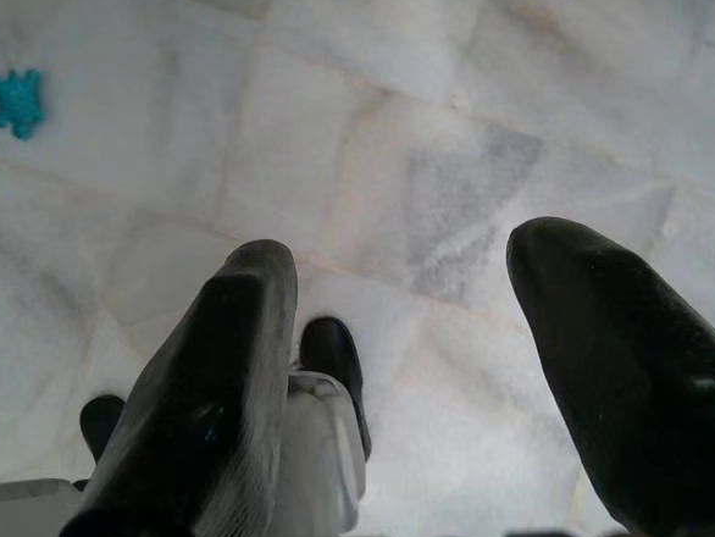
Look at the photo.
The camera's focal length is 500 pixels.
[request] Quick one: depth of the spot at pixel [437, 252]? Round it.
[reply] 26 inches
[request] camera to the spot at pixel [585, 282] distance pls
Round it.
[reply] 3 inches
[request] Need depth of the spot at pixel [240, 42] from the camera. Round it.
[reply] 26 inches
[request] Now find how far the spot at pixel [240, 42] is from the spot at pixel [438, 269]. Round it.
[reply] 16 inches
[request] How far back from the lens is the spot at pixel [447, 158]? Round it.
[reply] 26 inches
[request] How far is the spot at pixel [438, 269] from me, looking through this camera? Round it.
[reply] 26 inches
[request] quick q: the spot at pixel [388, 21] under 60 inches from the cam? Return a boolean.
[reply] true
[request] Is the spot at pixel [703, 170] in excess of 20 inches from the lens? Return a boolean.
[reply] true
